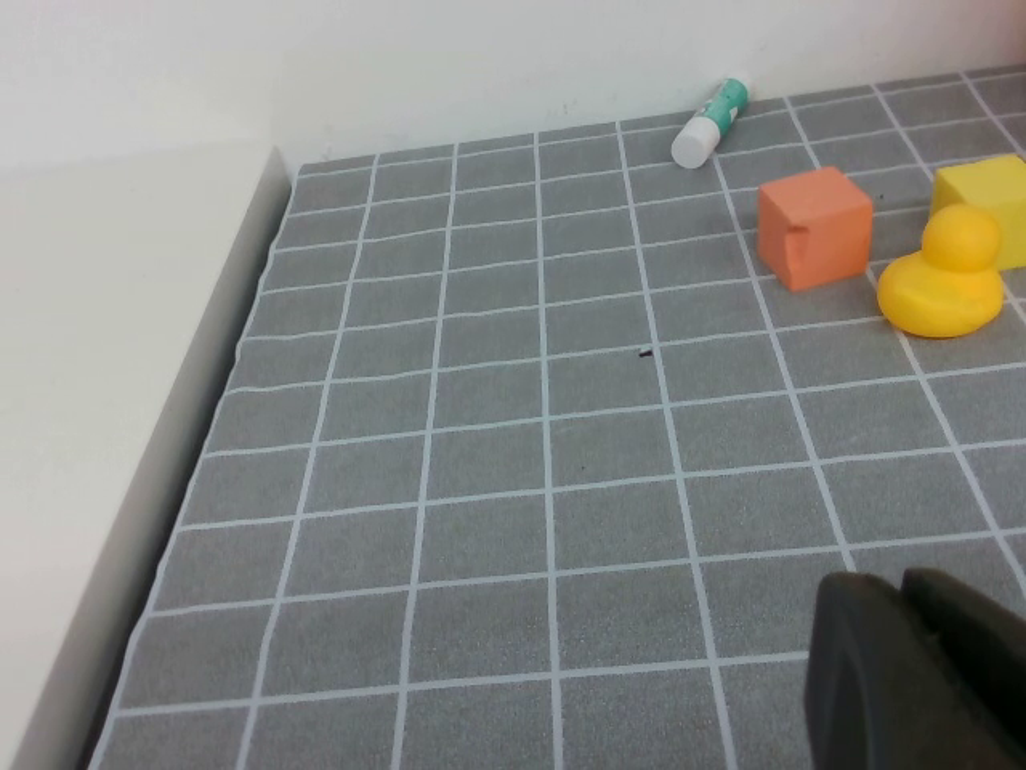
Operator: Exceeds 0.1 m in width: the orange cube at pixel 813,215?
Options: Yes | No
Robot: No
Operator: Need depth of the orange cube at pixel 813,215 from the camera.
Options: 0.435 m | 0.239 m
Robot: 0.435 m
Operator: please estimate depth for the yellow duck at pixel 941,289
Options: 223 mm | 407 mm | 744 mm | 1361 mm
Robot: 407 mm
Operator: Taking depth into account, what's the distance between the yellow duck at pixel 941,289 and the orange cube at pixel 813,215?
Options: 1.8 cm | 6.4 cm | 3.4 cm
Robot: 6.4 cm
